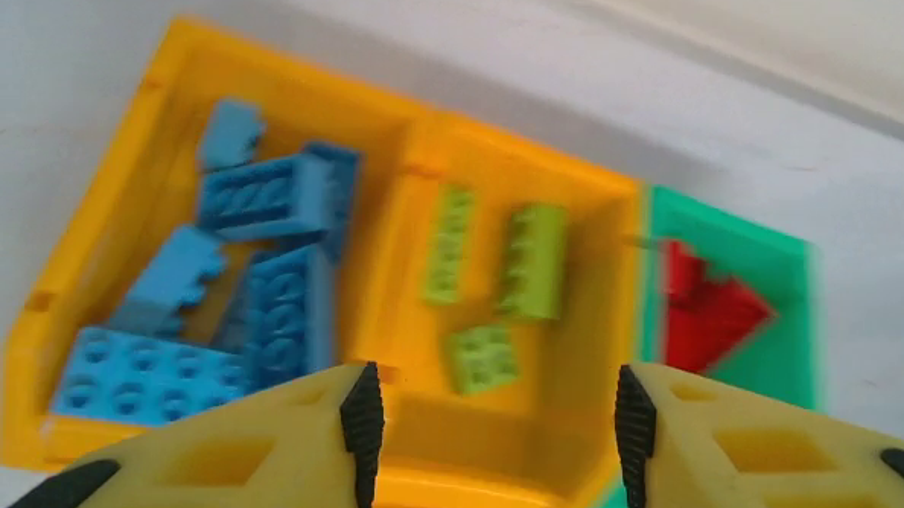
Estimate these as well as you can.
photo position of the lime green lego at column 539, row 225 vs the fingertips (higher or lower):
higher
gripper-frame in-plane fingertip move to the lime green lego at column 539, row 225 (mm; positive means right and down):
[26, 102]
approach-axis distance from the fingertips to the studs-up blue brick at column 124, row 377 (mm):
97
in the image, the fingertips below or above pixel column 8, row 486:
above
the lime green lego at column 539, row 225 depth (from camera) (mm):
337
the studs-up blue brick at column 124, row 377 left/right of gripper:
left
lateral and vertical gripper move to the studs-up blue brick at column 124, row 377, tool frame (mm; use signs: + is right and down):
[-140, 95]
